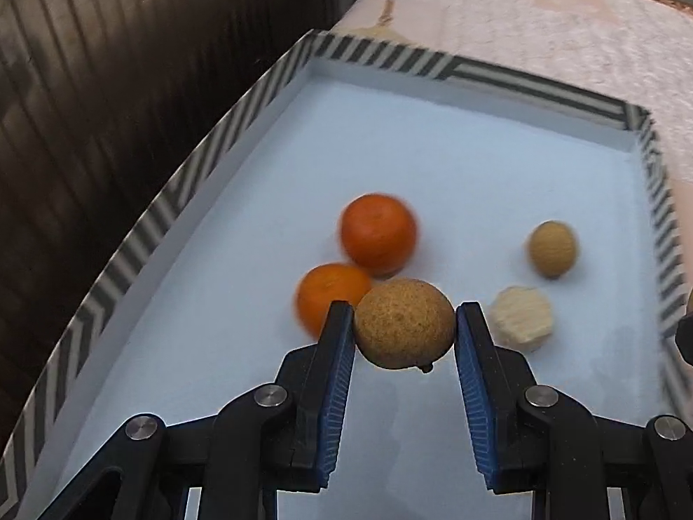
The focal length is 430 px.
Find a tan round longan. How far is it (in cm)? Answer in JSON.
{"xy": [553, 250], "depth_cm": 17.8}
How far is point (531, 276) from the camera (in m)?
0.192
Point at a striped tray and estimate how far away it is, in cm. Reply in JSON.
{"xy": [240, 113], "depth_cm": 21.2}
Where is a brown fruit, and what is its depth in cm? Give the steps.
Position in the image: (403, 324)
Opposite edges: (354, 322), (454, 326)
Apparent size = sqrt((454 - 354)**2 + (326 - 322)**2) = 100 px
Physical size ~ 2.7 cm
Distance from the camera = focal length * physical size / apparent size = 430 * 2.7 / 100 = 11.6 cm
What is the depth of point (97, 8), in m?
0.231
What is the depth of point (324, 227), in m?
0.204
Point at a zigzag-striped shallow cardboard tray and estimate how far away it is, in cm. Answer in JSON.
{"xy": [660, 204], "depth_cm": 18.9}
